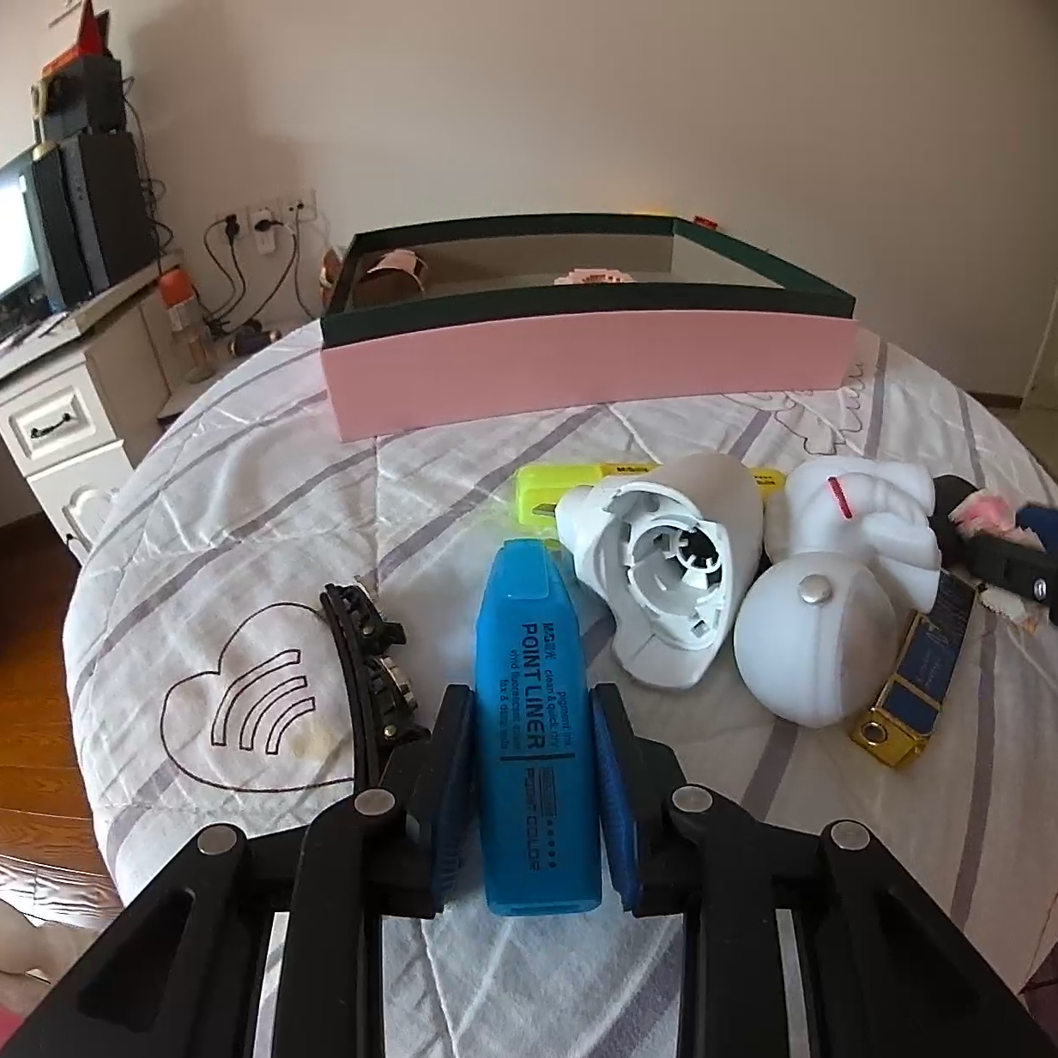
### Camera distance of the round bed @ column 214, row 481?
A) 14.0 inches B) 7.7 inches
B

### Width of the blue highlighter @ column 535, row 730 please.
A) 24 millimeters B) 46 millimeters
A

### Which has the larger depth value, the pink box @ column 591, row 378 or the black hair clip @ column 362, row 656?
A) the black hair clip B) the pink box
B

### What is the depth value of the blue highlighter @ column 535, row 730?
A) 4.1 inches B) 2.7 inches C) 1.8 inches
A

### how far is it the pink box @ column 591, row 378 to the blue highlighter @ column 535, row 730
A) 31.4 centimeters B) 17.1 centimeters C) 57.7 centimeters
B

